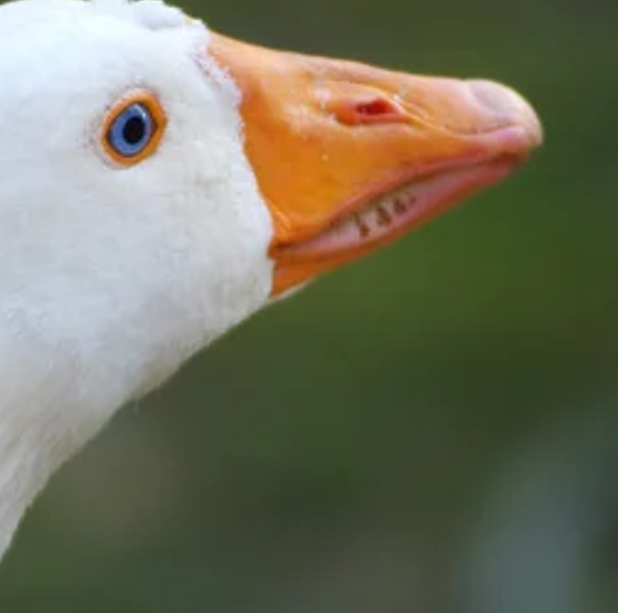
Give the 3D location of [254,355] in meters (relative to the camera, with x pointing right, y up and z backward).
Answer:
(-0.12, -0.11, -5.30)

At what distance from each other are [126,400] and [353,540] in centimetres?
300

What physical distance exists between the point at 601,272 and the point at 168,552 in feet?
4.32

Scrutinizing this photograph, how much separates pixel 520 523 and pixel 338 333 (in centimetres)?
108

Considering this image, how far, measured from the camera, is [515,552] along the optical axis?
4.32m

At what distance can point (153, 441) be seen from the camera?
5032 mm

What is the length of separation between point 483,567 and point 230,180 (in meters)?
2.69

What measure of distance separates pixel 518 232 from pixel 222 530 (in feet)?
4.07

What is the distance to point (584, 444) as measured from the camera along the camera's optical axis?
4.62 m

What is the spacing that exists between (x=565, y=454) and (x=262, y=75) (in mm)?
2878

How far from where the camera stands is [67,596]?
4557 mm

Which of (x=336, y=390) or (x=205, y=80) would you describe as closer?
(x=205, y=80)

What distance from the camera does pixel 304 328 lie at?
5388mm

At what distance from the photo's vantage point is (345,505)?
4802 mm

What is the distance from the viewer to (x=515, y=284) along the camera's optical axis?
5456 mm

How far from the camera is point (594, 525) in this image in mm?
4475

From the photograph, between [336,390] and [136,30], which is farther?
[336,390]

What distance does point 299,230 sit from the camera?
1.82m

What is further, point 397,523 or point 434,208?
point 397,523

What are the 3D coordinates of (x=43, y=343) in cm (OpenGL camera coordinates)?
(-17, -2, -161)

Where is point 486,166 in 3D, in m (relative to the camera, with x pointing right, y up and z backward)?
(0.14, 0.11, -1.89)
